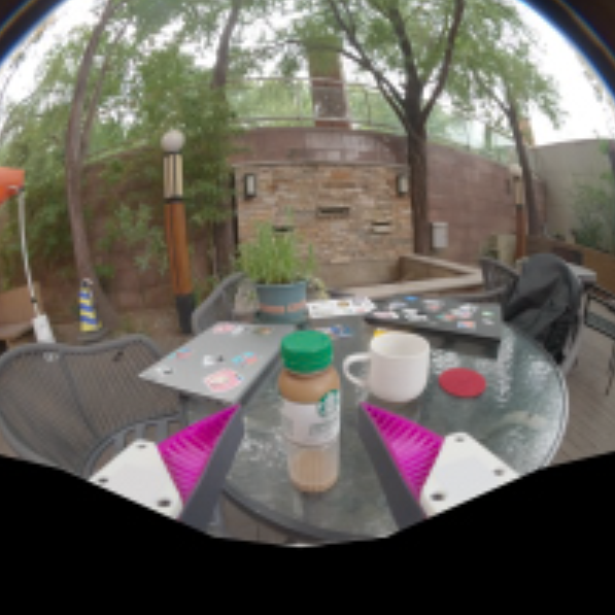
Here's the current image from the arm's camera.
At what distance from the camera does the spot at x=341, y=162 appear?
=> 11.1 ft
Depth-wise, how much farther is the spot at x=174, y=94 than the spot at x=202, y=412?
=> 5.5 ft
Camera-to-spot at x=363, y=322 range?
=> 2.3 ft
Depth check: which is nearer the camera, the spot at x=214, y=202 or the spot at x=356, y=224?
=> the spot at x=214, y=202
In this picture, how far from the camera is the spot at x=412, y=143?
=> 11.2 ft
